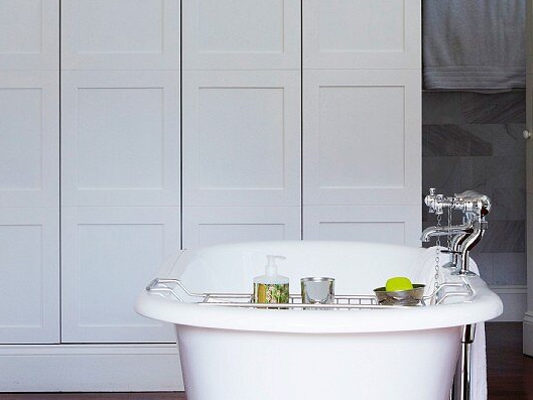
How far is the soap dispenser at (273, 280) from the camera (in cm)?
269.1
